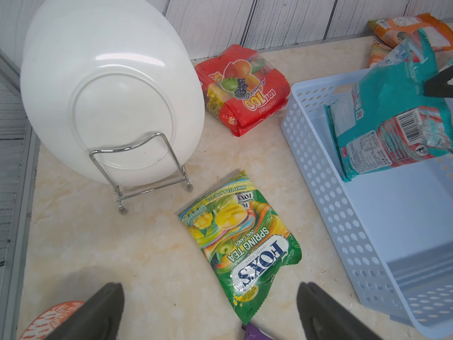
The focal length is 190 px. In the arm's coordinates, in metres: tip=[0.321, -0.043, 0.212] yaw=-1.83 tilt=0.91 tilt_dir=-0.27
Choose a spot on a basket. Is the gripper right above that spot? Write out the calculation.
Basket: at (397, 215)
Where the gripper would land: (201, 278)
Offset right in the image ≈ 0.318 m
Offset up in the image ≈ 0.087 m
Image right, in the arm's axes = (cos(yaw), sin(yaw)) = (cos(-1.83), sin(-1.83)) = (-0.256, -0.967)
Image up, in the arm's axes = (-sin(yaw), cos(yaw)) = (0.967, -0.256)
Move = offset right × image right + offset up × image up = 0.318 × (-0.256, -0.967) + 0.087 × (0.967, -0.256) = (0.003, -0.330) m
Target = tip + move = (0.321, -0.043) + (0.003, -0.330) = (0.324, -0.373) m
Length of the move = √(0.003² + (-0.330)²) = 0.330 m
Lined up (within 0.02 m)? 0.330 ≥ 0.02, so no
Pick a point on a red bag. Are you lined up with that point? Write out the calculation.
Red bag: at (246, 89)
Where the gripper would land: (201, 278)
Offset right in the image ≈ 0.080 m
Offset up in the image ≈ 0.292 m
Image right, in the arm's axes = (cos(yaw), sin(yaw)) = (cos(-1.83), sin(-1.83)) = (-0.256, -0.967)
Image up, in the arm's axes = (-sin(yaw), cos(yaw)) = (0.967, -0.256)
Move = offset right × image right + offset up × image up = 0.080 × (-0.256, -0.967) + 0.292 × (0.967, -0.256) = (0.262, -0.152) m
Target = tip + move = (0.321, -0.043) + (0.262, -0.152) = (0.583, -0.195) m
Length of the move = √(0.262² + (-0.152)²) = 0.303 m
Lined up (within 0.02 m)? 0.303 ≥ 0.02, so no
